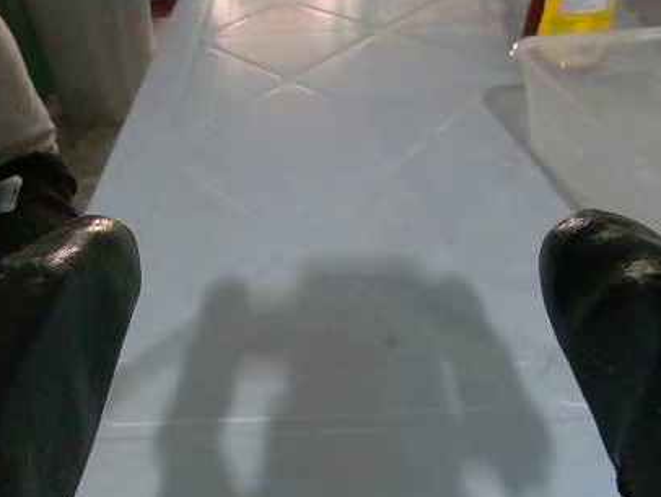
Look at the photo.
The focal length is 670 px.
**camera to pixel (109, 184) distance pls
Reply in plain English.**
The distance between the lens and pixel (109, 184) is 31.8cm.

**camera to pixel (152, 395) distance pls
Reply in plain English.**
The distance between the lens and pixel (152, 395) is 21.1cm.

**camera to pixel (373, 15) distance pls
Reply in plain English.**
The distance between the lens and pixel (373, 15) is 51.2cm.

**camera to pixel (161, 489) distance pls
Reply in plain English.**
The distance between the lens and pixel (161, 489) is 18.5cm.

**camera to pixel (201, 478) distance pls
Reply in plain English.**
The distance between the lens and pixel (201, 478) is 18.7cm.

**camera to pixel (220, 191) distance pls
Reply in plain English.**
The distance between the lens and pixel (220, 191) is 30.9cm.

